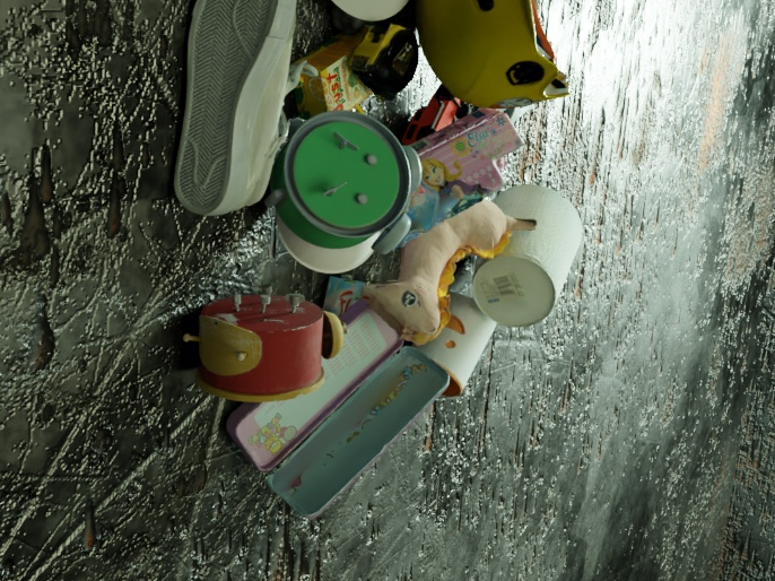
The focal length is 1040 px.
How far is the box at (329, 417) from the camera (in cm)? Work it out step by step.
Endpoints: (273, 491), (417, 350)
Physical size ≈ 20.9 cm
Apparent size = √((417 − 273)² + (491 − 350)²) = 202 px
Distance = focal length × physical size / apparent size = 1040 × 20.9 / 202 = 107.6 cm
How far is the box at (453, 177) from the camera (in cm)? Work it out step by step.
Endpoints: (504, 112), (400, 245)
Physical size ≈ 18.4 cm
Apparent size = √((504 − 400)² + (245 − 112)²) = 169 px
Distance = focal length × physical size / apparent size = 1040 × 18.4 / 169 = 113.2 cm
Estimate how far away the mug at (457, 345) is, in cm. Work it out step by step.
Endpoints: (486, 315), (444, 395)
Physical size ≈ 11.4 cm
Apparent size = √((486 − 444)² + (395 − 315)²) = 90 px
Distance = focal length × physical size / apparent size = 1040 × 11.4 / 90 = 131.7 cm
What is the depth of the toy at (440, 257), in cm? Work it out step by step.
Endpoints: (499, 207), (387, 324)
Physical size ≈ 18.1 cm
Apparent size = √((499 − 387)² + (324 − 207)²) = 162 px
Distance = focal length × physical size / apparent size = 1040 × 18.1 / 162 = 116.2 cm
